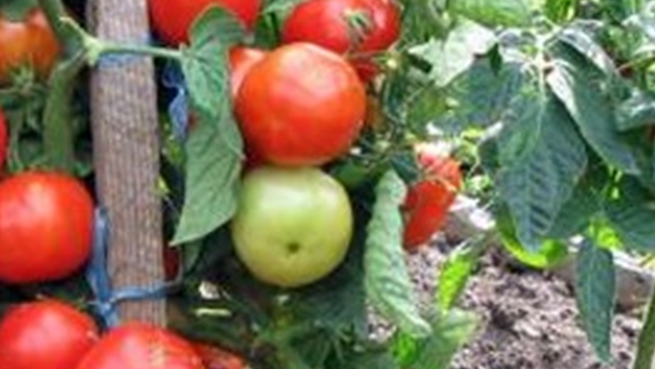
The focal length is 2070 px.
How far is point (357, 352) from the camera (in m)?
1.396
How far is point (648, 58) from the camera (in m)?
1.546
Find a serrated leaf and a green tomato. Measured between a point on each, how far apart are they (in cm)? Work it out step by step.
Serrated leaf: pixel (210, 128), depth ≈ 124.7 cm
Green tomato: pixel (292, 225), depth ≈ 122.0 cm
Gap across the image ≈ 7.5 cm
Depth gap = 124.7 - 122.0 = 2.7 cm
Distance = √(gap across the image² + depth gap²) = √(7.5² + 2.7²) = 8.0 cm
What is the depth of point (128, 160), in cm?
129.1
